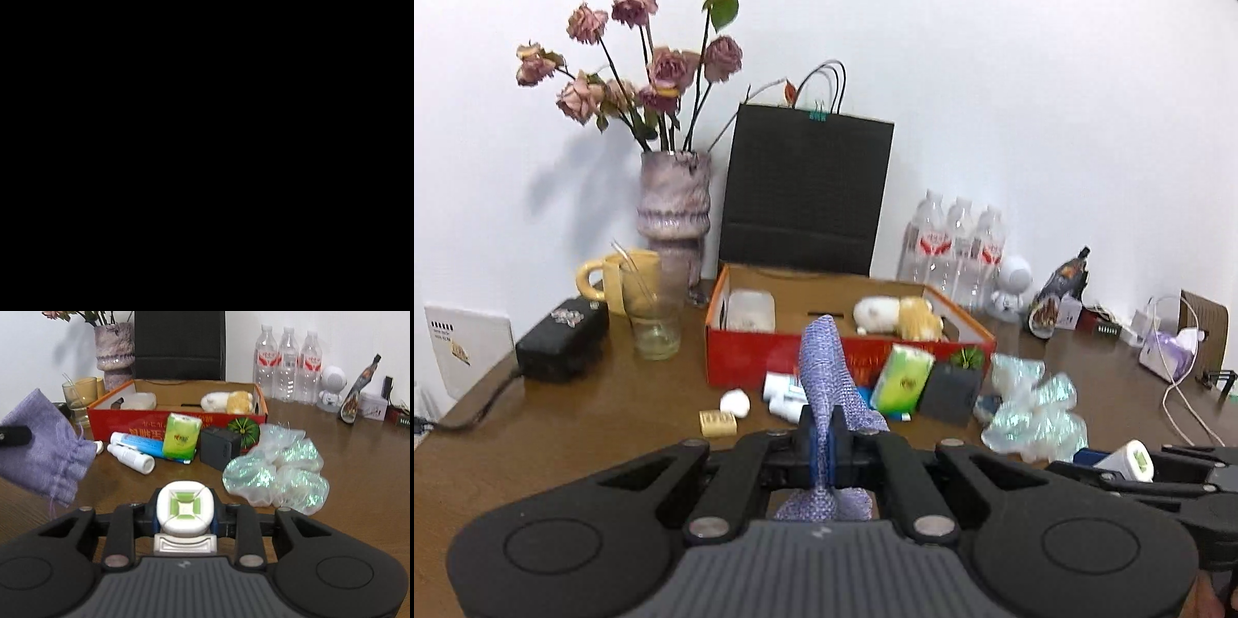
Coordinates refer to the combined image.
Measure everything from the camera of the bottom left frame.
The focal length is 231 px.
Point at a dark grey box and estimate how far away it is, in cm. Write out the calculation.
Location: (218, 447)
Edge pixels: (216, 469), (222, 428)
Span in pixels = sqrt((222 - 216)^2 + (469 - 428)^2) = 41 px
Actual span: about 6.3 cm
Distance = focal length * actual span / span in pixels = 231 * 6.3 / 41 = 35.5 cm
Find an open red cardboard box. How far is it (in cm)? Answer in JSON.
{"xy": [123, 421], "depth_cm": 40.6}
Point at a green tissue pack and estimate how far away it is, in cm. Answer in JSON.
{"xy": [182, 438], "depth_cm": 34.7}
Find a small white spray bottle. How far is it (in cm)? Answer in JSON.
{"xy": [132, 456], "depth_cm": 34.0}
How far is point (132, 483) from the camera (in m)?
0.32
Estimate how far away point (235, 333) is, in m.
0.63
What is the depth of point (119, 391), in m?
0.54
